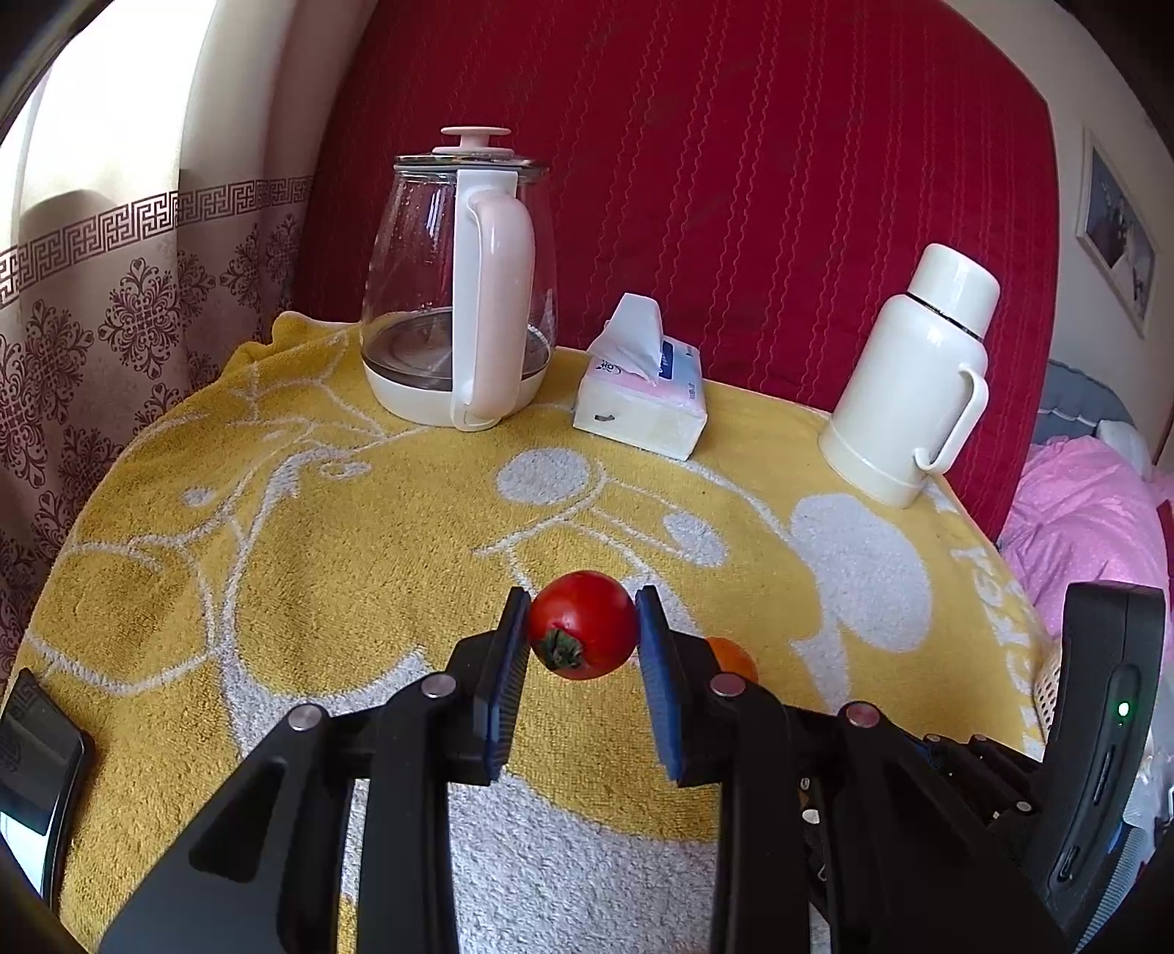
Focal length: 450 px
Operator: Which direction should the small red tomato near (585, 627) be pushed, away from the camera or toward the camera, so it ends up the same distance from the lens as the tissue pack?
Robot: away from the camera
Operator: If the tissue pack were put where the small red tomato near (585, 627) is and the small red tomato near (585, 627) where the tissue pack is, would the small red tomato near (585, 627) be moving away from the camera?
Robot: yes
